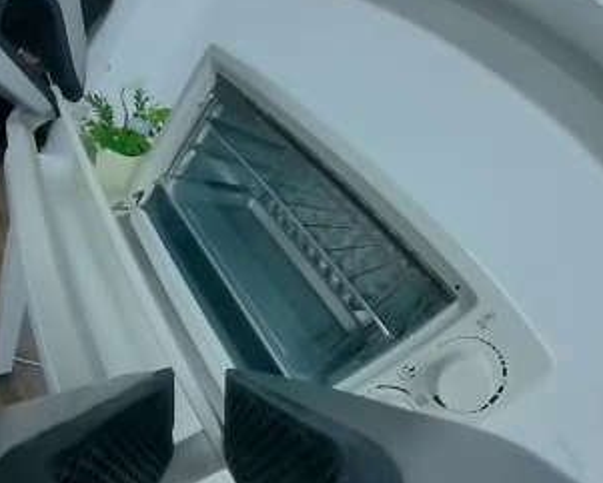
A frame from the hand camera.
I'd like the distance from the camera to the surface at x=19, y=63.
Roughly 11.5 cm
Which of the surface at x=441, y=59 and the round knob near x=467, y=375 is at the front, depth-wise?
The round knob near x=467, y=375
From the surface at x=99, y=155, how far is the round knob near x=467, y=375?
Roughly 45.2 cm
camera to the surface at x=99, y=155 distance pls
Roughly 33.4 cm
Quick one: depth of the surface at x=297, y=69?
Roughly 73.8 cm
